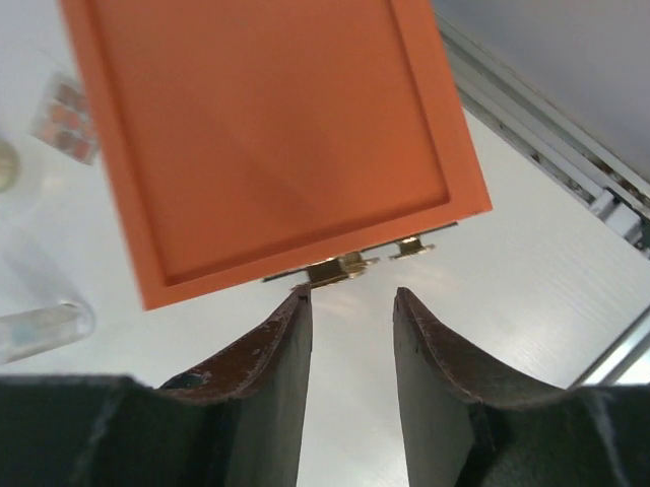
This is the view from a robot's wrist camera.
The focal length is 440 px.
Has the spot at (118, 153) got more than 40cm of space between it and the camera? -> No.
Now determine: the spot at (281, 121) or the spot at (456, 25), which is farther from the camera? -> spot at (456, 25)
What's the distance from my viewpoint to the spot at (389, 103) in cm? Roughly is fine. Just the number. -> 18
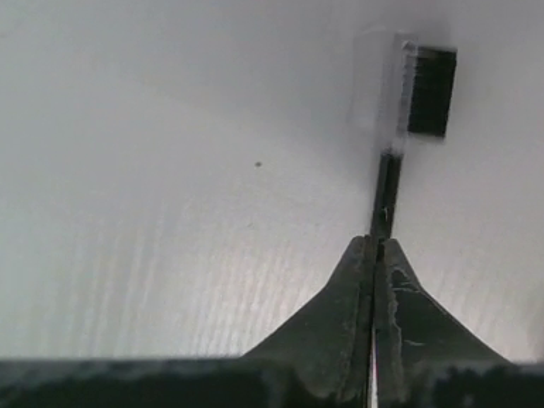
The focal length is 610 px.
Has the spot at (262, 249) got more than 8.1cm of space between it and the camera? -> Yes.
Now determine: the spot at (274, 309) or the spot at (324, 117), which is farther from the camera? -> spot at (274, 309)
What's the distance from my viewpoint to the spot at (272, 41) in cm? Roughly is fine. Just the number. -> 15
